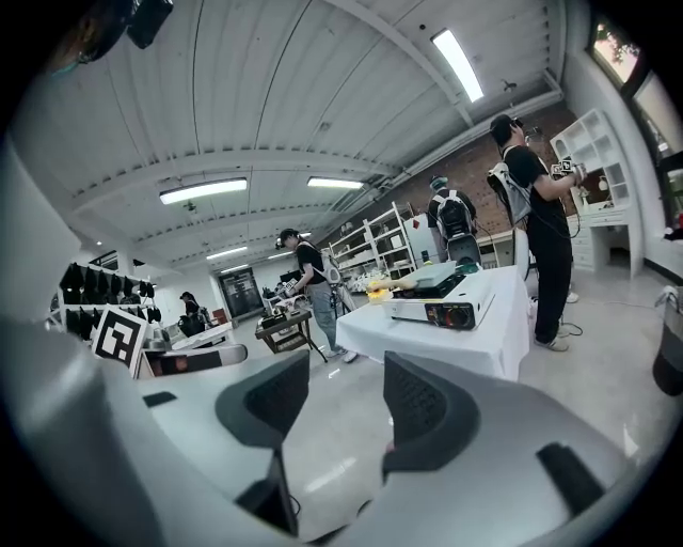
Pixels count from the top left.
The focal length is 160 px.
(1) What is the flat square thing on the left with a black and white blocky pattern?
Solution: A fiducial marker
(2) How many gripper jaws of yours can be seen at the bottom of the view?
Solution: Two
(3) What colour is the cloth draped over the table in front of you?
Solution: The cloth is white.
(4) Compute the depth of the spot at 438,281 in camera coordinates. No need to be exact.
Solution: Approx. 0.5 m
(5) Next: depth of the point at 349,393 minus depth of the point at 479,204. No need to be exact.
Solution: Approx. -1.2 m
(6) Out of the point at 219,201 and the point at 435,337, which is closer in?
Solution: The point at 435,337
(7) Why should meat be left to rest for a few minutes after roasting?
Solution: Resting lets the juices settle back through the meat, so less is lost when it is cut.
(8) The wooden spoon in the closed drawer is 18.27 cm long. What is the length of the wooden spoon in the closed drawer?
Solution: 18.27 cm
